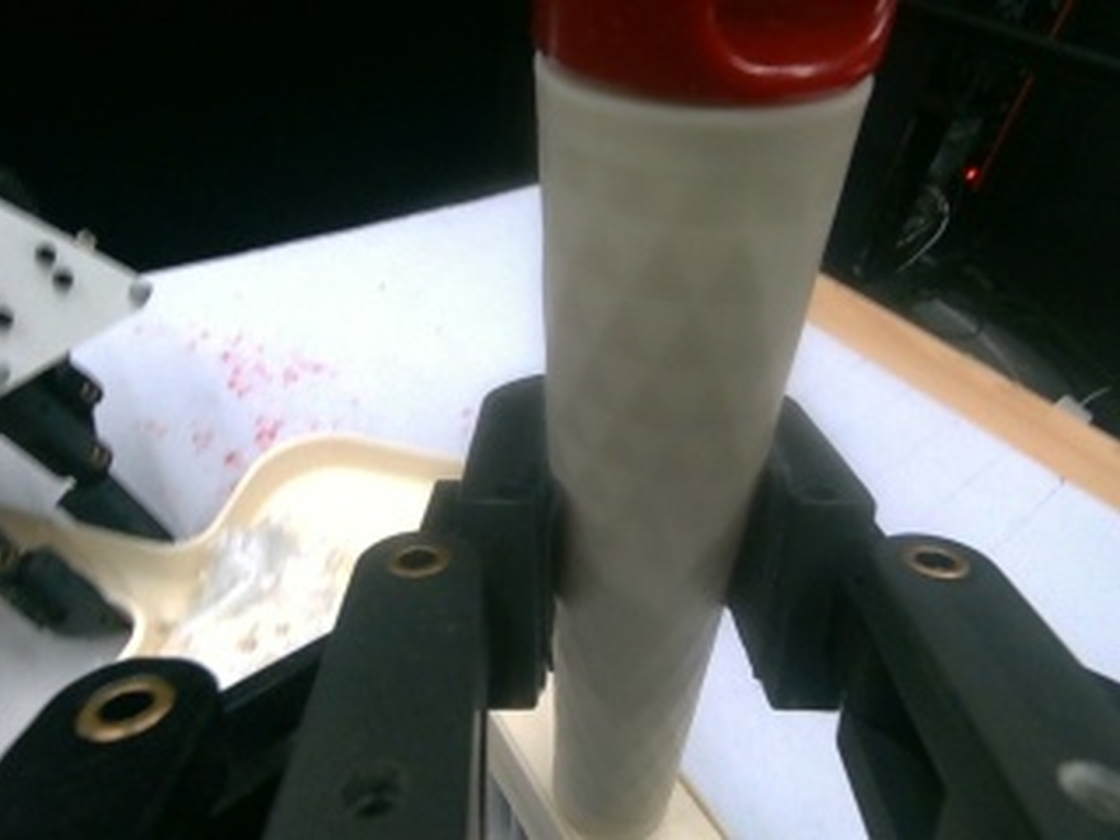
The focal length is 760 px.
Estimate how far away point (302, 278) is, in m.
0.443
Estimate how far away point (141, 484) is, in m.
0.309
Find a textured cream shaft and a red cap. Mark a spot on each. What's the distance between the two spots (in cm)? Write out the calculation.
Textured cream shaft: at (691, 190), depth ≈ 5.7 cm
Red cap: at (691, 50), depth ≈ 5.1 cm
Gap in the image plane ≈ 0.8 cm
Depth gap = 5.7 - 5.1 = 0.6 cm
Straight-line distance = √(gap in the image plane² + depth gap²) = √(0.8² + 0.6²) = 1.0 cm
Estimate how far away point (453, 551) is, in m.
0.073
